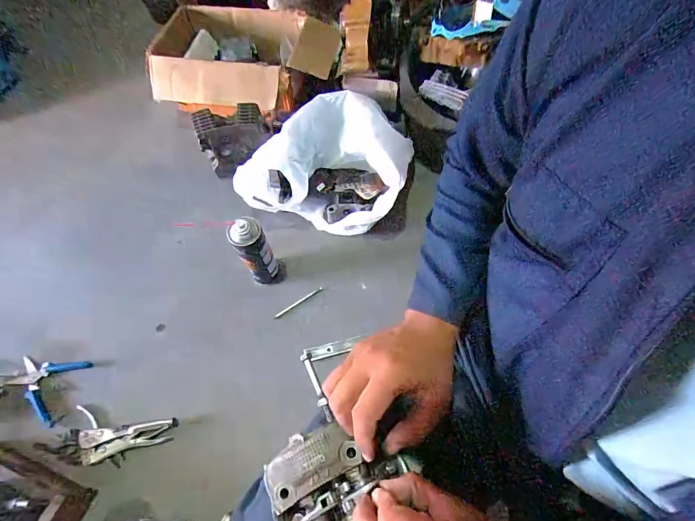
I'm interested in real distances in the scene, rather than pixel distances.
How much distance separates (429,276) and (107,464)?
0.711 m

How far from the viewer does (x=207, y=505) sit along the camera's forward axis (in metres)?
0.688

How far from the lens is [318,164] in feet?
2.778

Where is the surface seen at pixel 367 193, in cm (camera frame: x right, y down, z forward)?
(4.8, -15.9, 86.4)

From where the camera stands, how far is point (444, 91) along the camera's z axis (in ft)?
2.631

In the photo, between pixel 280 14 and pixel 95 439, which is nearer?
pixel 95 439

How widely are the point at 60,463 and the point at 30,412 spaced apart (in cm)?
13.7

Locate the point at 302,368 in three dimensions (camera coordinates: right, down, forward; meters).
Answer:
(-0.100, 0.238, 0.803)

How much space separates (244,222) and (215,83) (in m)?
0.623

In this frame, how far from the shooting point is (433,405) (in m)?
0.327

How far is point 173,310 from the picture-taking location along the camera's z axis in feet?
2.772

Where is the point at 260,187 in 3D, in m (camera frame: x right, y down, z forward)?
(-0.206, -0.172, 0.866)

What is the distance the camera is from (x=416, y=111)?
881 millimetres

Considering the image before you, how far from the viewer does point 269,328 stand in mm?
805

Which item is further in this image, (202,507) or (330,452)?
(202,507)

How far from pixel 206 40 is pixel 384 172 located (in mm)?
660

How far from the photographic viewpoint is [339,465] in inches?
12.35

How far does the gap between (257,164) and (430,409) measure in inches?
26.57

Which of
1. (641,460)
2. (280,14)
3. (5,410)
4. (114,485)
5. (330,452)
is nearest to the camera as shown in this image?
(641,460)

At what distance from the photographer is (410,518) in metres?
0.256

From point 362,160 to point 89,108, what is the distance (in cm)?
79.0

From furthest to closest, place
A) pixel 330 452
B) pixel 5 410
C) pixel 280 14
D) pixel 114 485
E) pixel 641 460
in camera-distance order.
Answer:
pixel 280 14, pixel 5 410, pixel 114 485, pixel 330 452, pixel 641 460

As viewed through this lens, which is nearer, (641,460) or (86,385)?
(641,460)
